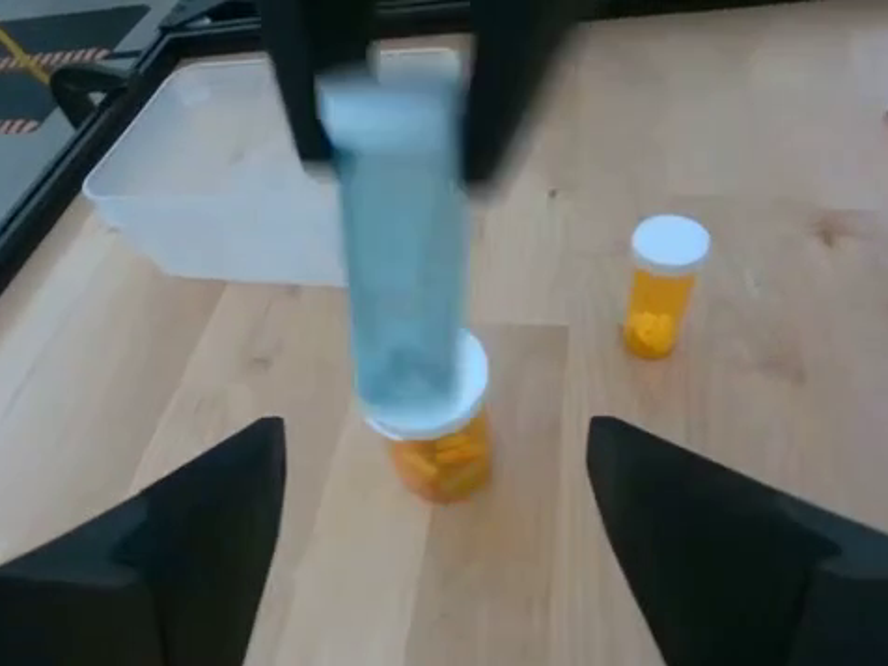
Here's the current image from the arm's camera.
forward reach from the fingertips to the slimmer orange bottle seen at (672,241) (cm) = 12.2
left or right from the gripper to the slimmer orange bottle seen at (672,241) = right
